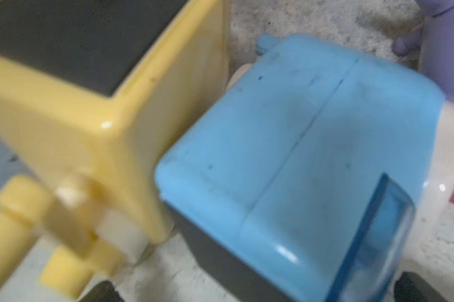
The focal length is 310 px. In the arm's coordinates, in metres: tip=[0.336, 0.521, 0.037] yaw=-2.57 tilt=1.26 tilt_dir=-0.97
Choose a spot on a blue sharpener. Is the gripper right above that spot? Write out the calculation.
Blue sharpener: pixel (293, 167)
Where the gripper would land: (237, 290)
Gap right in the image ≈ 0.015 m
Gap up in the image ≈ 0.014 m
Image right, in the arm's axes = (cos(yaw), sin(yaw)) = (cos(-2.57), sin(-2.57)) = (-0.841, -0.541)
Image up, in the arm's axes = (-sin(yaw), cos(yaw)) = (0.541, -0.841)
Move = gap right × image right + gap up × image up = 0.015 × (-0.841, -0.541) + 0.014 × (0.541, -0.841) = (-0.005, -0.020) m
Target = tip + move = (0.336, 0.521) + (-0.005, -0.020) = (0.331, 0.501) m
Length of the move = √((-0.005)² + (-0.020)²) = 0.021 m
Lined up (within 0.02 m)? 0.021 ≥ 0.02, so no
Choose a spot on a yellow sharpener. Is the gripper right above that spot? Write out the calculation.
Yellow sharpener: pixel (85, 58)
Where the gripper would land: (237, 290)
Gap right in the image ≈ -0.031 m
Gap up in the image ≈ 0.026 m
Image right, in the arm's axes = (cos(yaw), sin(yaw)) = (cos(-2.57), sin(-2.57)) = (-0.841, -0.541)
Image up, in the arm's axes = (-sin(yaw), cos(yaw)) = (0.541, -0.841)
Move = gap right × image right + gap up × image up = -0.031 × (-0.841, -0.541) + 0.026 × (0.541, -0.841) = (0.040, -0.005) m
Target = tip + move = (0.336, 0.521) + (0.040, -0.005) = (0.376, 0.516) m
Length of the move = √(0.040² + (-0.005)²) = 0.040 m
Lined up (within 0.02 m)? 0.040 ≥ 0.02, so no
